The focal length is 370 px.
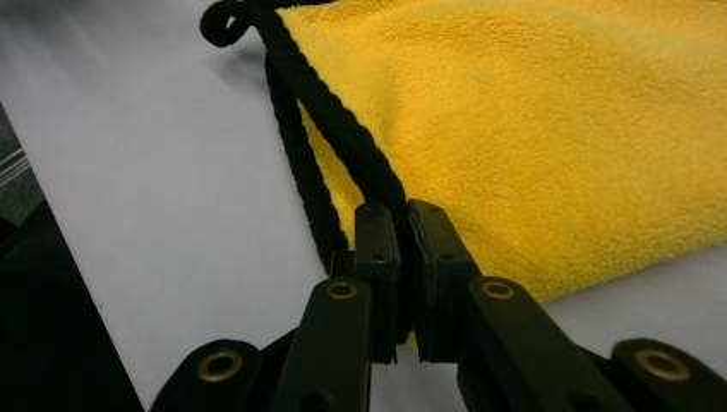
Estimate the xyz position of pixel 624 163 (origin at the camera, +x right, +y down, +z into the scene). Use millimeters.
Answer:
(73, -12, 103)

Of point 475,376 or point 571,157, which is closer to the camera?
point 475,376

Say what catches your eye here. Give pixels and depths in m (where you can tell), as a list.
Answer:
- black cord [335,110]
- yellow cloth [532,136]: 0.113 m

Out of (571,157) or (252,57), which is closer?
(571,157)

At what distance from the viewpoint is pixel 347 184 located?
12.6cm

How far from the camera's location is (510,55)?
0.434ft

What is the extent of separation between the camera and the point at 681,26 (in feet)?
0.435

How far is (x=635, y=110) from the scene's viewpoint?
0.112 m

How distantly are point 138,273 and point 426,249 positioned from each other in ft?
0.376

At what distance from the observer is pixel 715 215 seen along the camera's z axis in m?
0.095

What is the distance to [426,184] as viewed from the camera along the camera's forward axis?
11.7 centimetres

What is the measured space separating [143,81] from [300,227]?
124 mm

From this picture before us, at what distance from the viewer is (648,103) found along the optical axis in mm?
112

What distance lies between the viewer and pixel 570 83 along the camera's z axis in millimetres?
121

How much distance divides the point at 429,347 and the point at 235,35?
16.5 cm

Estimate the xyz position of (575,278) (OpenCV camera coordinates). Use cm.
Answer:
(5.4, 1.9, 9.5)

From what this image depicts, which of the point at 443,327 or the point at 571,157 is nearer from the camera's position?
the point at 443,327

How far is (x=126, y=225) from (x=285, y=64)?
0.295 feet
